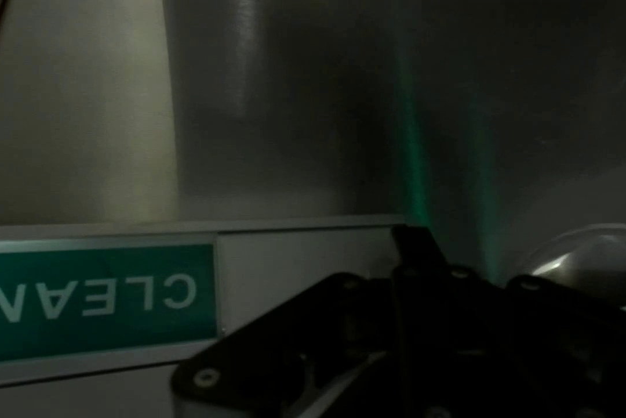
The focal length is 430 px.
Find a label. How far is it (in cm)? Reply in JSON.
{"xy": [90, 299], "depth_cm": 13.7}
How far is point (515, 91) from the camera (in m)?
0.272
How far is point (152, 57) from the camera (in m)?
0.205
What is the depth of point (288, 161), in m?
0.192
